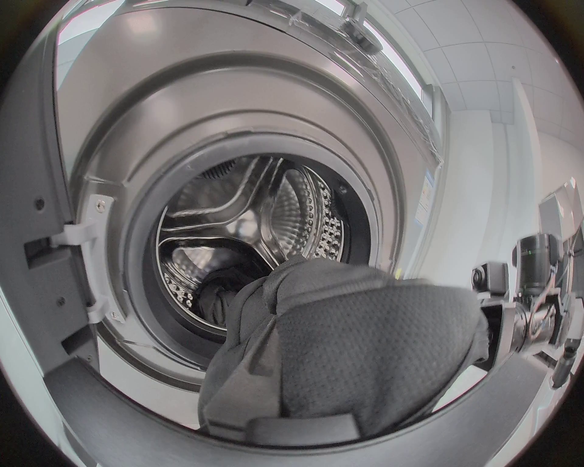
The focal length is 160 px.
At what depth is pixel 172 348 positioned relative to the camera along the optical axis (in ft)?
0.428

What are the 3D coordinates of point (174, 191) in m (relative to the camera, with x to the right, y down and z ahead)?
(-0.089, -0.031, 0.100)

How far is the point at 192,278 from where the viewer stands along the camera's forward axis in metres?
0.407

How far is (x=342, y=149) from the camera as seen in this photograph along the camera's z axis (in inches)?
6.12

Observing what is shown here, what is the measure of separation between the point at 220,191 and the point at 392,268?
0.432 m

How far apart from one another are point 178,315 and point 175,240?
25.1cm

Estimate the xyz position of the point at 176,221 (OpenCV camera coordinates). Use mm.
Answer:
(-294, -28, 347)

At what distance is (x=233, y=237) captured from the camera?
41.6 cm

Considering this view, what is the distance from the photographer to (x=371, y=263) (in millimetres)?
230

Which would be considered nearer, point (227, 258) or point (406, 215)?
point (406, 215)

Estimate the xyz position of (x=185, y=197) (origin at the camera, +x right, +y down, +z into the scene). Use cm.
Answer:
(-26.9, -8.8, 34.9)

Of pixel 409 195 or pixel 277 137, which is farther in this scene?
pixel 409 195

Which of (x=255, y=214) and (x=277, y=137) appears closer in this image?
(x=277, y=137)

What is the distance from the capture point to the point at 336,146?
150mm

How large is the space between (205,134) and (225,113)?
24 mm

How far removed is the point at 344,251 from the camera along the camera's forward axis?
0.938 ft

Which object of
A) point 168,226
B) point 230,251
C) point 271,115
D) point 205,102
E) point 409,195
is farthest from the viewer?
point 230,251

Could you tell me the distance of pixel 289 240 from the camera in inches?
20.21

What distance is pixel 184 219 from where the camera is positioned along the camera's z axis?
0.354 m

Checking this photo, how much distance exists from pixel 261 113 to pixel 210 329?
0.987 ft

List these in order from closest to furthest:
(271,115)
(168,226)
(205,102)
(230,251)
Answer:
(205,102) < (271,115) < (168,226) < (230,251)

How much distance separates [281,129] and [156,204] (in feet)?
0.387

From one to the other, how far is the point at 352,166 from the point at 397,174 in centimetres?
9.9
